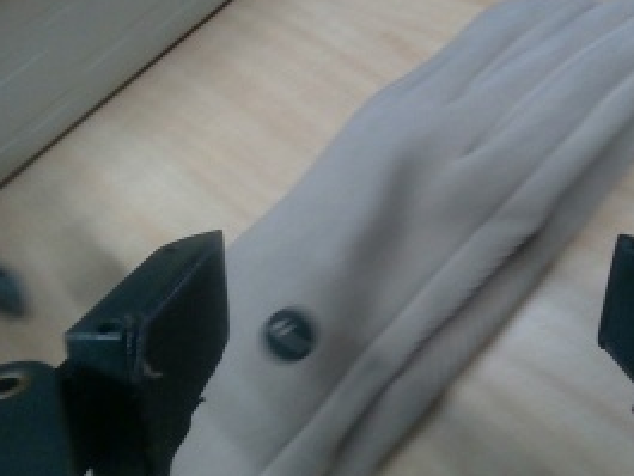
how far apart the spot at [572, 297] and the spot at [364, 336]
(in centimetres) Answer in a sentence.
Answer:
Between the spot at [572, 297] and the spot at [364, 336], the distance is 6.9 centimetres.
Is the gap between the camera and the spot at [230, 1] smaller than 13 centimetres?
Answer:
no
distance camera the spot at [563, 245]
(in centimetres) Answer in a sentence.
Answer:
Relative to the camera, the spot at [563, 245] sits at a depth of 17.0 centimetres.
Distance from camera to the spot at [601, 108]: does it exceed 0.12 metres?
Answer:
yes
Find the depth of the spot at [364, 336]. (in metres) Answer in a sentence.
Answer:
From the viewpoint of this photo, the spot at [364, 336] is 0.153 metres away.
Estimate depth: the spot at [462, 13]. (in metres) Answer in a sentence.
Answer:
Measured from the camera, the spot at [462, 13] is 0.247 metres away.
